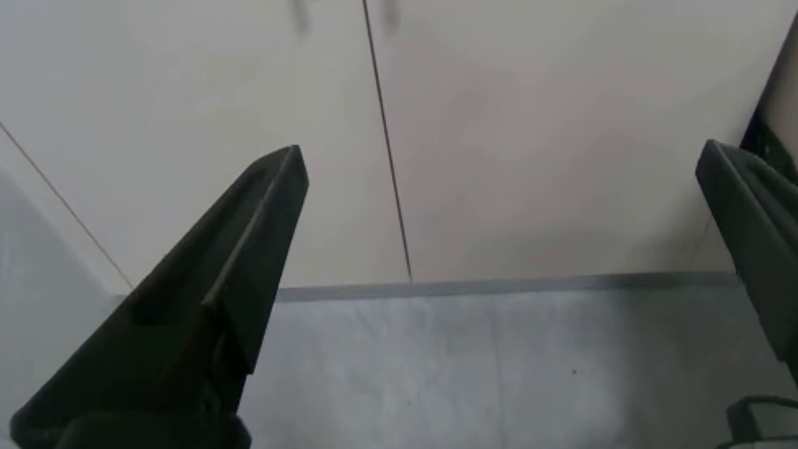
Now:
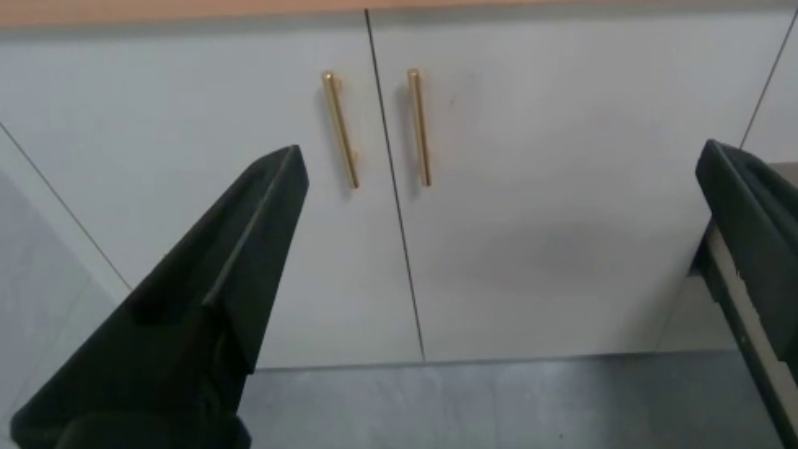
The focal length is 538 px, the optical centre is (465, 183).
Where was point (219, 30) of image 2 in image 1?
out of view
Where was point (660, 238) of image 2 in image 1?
[702, 101]
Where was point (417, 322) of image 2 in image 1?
[401, 227]
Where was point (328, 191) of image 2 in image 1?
[278, 14]
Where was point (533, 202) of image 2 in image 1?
[544, 37]
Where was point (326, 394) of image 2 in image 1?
[297, 328]
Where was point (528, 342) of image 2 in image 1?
[535, 258]
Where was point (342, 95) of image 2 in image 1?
out of view
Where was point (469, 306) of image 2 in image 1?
[464, 203]
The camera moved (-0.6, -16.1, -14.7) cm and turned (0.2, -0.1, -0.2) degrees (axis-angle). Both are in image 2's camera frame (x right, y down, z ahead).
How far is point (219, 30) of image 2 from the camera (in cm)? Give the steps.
Match in image 1: out of view, so can't triangulate
Depth by eye ≈ 47.0 cm
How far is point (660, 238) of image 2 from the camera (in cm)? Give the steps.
Match in image 1: (702, 101)
Lens distortion: small
Without the rotation = (702, 101) rotated by (-0.2, 0.1, 0.2) degrees = (703, 104)
Disparity in y = 104 - 238 = -134 px
Pixels from centre = 104 - 183 = -79 px
Depth = (focal length × move down - pixels from centre × move ahead) / disparity = (538 × (-16.1) - (-79) × (-14.7)) / (-134) = (-8661.8 - 1161.3) / (-134) = -9823.1 / (-134) = 73.3 cm
